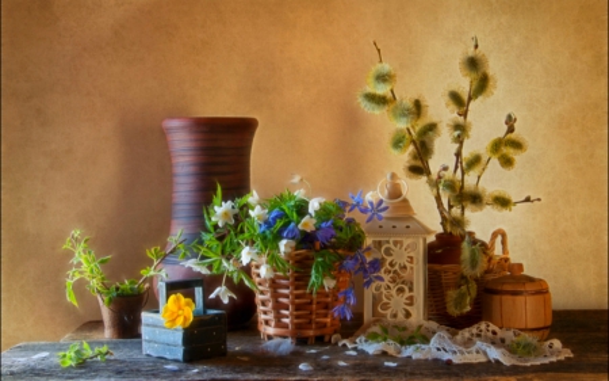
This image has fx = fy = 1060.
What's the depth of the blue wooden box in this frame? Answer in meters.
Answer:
1.24
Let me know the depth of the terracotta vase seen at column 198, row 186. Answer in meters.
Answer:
1.39
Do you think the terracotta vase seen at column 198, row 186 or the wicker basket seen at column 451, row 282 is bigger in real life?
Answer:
terracotta vase
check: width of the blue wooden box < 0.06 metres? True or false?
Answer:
False.
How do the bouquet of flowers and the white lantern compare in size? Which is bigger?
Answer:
bouquet of flowers
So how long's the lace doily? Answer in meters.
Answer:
0.28
